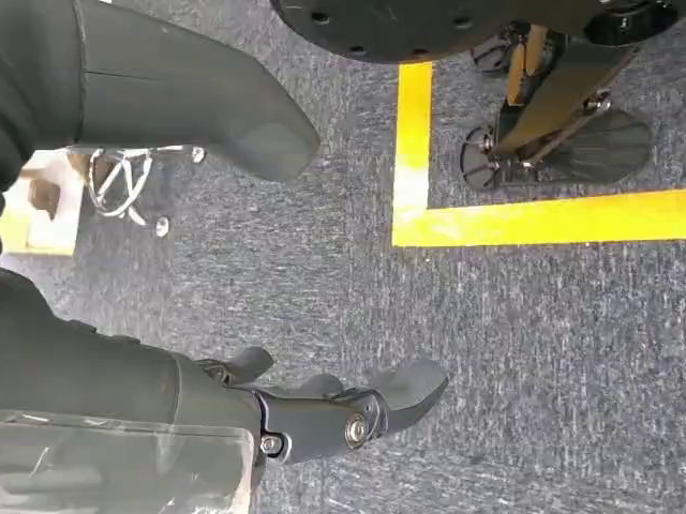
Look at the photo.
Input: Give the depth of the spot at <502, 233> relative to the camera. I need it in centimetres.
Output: 69.4
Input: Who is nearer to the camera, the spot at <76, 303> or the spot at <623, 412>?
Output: spot at <623, 412>
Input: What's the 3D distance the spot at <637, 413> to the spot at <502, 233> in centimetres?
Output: 28.3
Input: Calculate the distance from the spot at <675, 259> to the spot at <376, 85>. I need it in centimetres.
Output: 54.3
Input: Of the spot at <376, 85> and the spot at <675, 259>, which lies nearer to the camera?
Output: spot at <675, 259>
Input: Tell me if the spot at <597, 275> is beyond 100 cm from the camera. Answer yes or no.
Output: no
